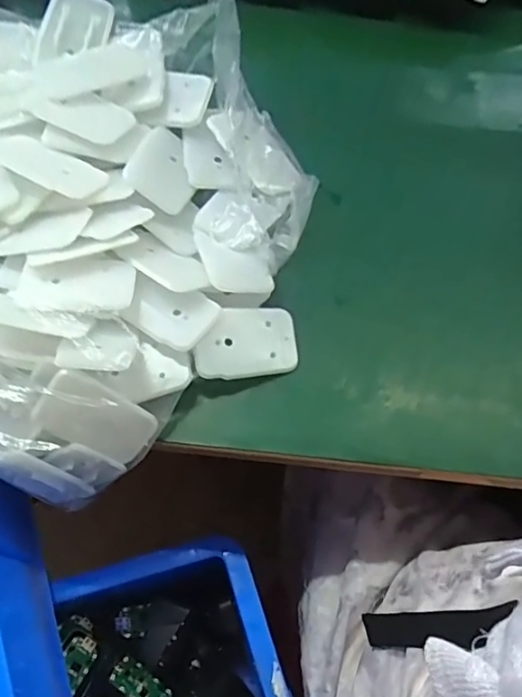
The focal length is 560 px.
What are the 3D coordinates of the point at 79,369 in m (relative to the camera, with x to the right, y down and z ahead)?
(-0.104, 0.018, 0.320)

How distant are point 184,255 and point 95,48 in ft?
0.527

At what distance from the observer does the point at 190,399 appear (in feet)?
1.206

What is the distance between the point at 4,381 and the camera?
32.8 centimetres

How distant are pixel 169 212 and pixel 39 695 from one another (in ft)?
1.162

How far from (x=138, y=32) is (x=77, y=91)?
0.061 meters

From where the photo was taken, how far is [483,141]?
47.7cm

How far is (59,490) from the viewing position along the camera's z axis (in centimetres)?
35.2

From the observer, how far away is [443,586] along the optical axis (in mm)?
370

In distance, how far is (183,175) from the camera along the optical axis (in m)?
0.418

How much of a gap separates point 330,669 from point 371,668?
0.142 ft

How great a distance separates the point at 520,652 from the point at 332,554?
0.247m

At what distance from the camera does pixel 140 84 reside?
0.437 meters

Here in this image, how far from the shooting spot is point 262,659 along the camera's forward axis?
1.319 feet

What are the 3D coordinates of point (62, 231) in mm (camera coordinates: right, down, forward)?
(-125, -63, 375)

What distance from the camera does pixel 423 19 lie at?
0.502 m

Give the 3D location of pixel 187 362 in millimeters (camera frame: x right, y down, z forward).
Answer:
(-48, 17, 361)
